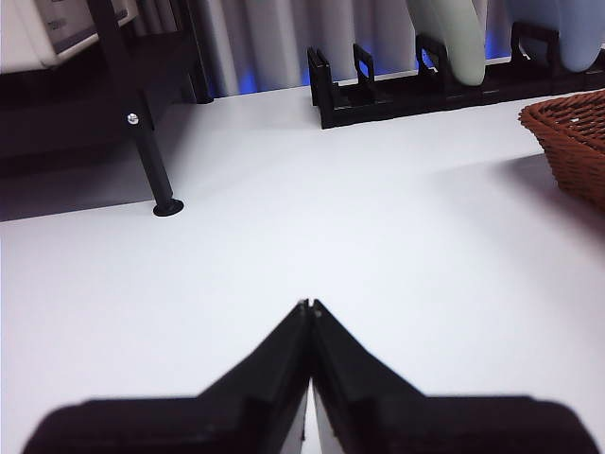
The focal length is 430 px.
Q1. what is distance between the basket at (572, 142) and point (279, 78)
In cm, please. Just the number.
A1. 55.8

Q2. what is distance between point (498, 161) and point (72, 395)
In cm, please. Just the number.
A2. 41.2

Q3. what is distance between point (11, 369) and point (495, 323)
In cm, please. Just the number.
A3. 29.8

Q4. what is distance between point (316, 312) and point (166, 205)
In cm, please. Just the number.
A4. 32.8

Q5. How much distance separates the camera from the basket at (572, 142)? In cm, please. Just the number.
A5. 30.5

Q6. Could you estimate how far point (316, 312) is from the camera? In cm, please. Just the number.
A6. 11.8

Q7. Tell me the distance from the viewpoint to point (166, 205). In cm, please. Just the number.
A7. 41.2

